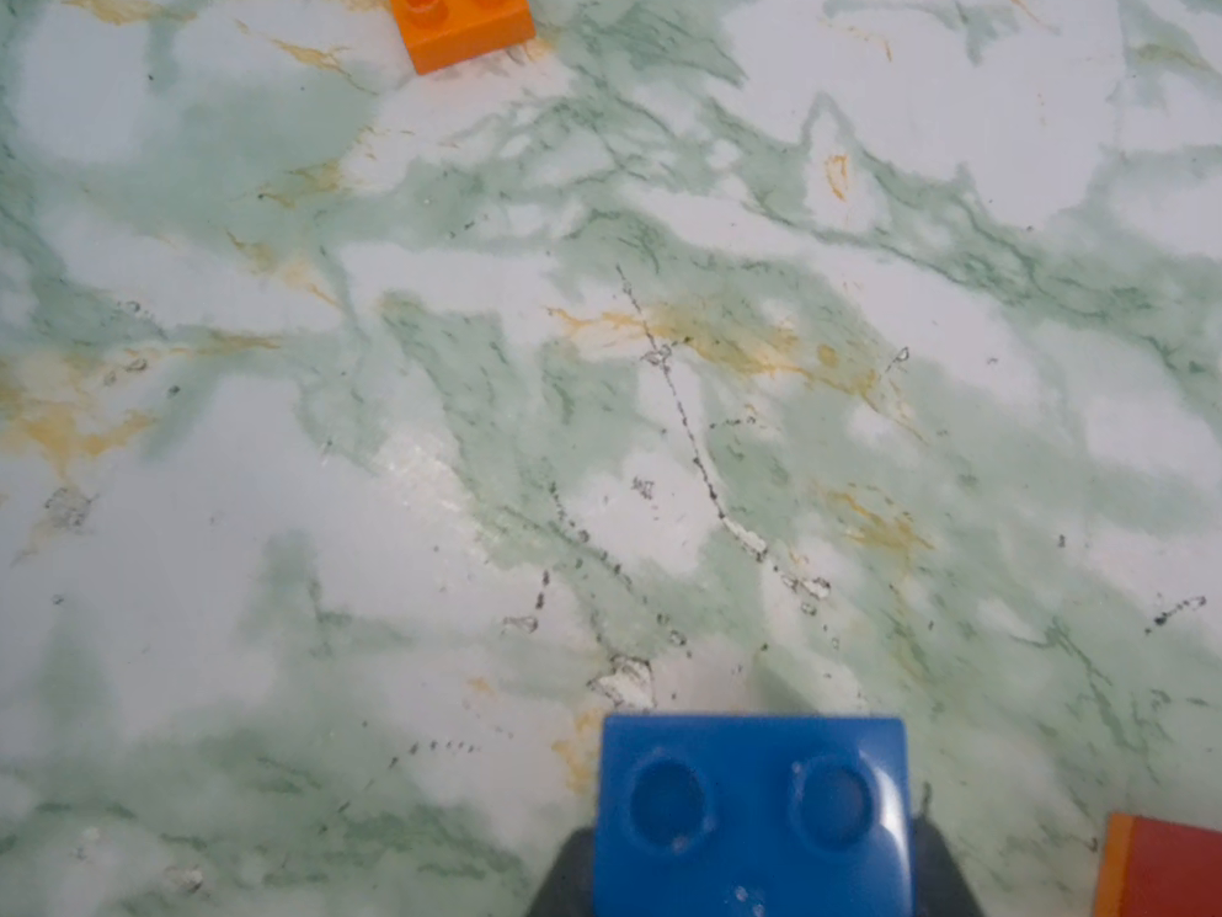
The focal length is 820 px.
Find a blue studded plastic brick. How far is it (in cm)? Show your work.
Location: (756, 886)
Endpoints: (595, 910), (913, 916)
Size in the image = √((913 − 595)² + (916 − 910)²) = 318 px
Real size ≈ 3.1 cm
Depth = focal length × real size / size in the image = 820 × 3.1 / 318 = 8.0 cm
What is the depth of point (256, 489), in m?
0.174
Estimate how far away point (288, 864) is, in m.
0.151
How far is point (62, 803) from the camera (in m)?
0.153
